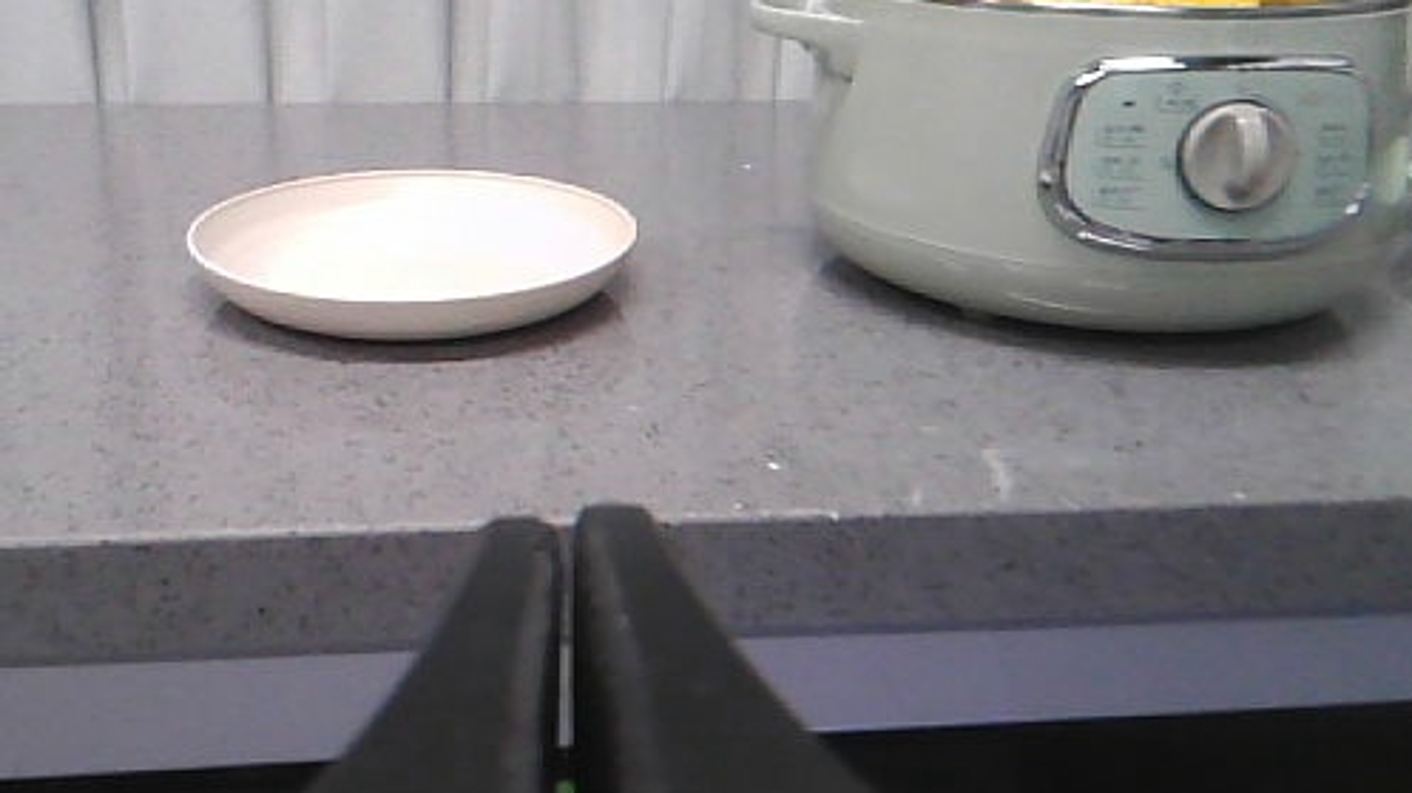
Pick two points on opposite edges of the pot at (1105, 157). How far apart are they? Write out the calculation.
Real size ≈ 12.2 cm
Edge pixels: (1105, 4), (1105, 328)
Apparent size = 328 - 4 = 324 px
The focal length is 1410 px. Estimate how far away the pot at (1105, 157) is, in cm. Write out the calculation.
Distance = focal length × real size / apparent size = 1410 × 12.2 / 324 = 53.1 cm
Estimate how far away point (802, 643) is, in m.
0.447
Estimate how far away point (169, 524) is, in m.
0.418
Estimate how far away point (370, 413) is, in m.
0.492
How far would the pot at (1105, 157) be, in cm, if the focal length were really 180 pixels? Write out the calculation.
Distance = focal length × real size / apparent size = 180 × 12.2 / 324 = 6.8 cm
